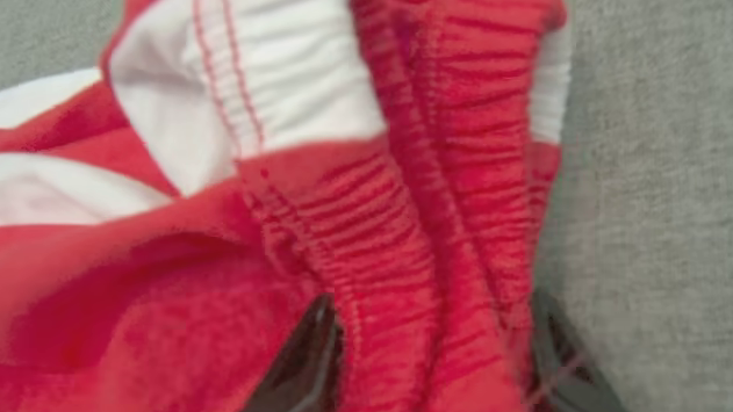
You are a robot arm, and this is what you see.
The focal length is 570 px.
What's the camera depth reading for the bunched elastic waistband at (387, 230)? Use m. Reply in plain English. The camera is 0.079 metres from the bunched elastic waistband at (387, 230).
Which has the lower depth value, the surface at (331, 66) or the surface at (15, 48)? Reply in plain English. The surface at (331, 66), it seems.
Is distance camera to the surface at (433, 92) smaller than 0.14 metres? Yes.
